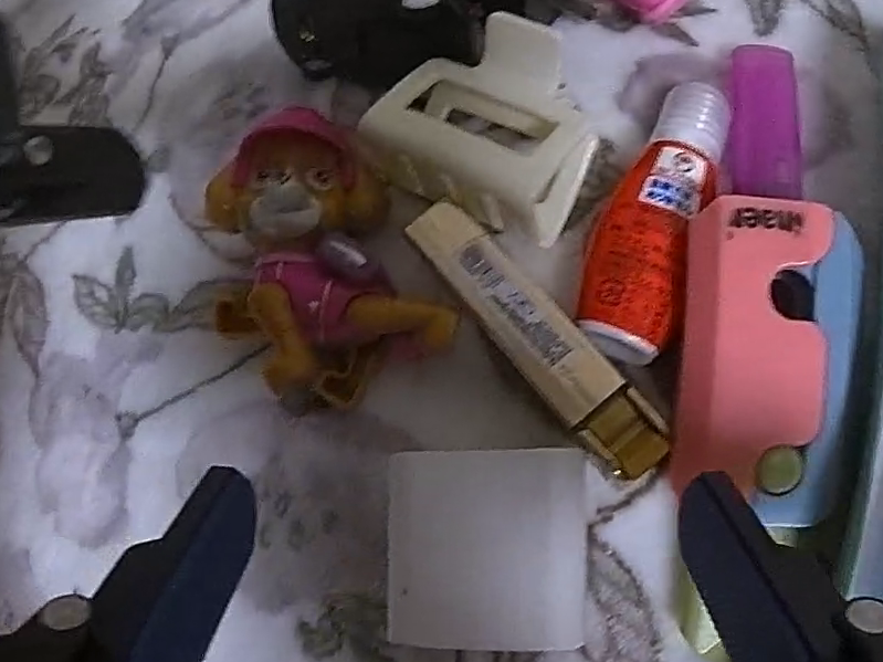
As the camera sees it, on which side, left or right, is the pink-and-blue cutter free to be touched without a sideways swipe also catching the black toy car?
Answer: Right.
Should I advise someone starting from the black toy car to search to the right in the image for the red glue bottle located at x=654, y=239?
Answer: Yes.
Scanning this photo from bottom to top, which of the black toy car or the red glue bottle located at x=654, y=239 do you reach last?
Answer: The black toy car.
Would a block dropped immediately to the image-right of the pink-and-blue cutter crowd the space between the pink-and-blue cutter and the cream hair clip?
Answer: No.
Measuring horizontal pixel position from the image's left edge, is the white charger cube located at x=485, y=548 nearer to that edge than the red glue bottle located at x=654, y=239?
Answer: Yes.
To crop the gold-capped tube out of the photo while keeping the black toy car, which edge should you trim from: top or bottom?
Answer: Bottom.
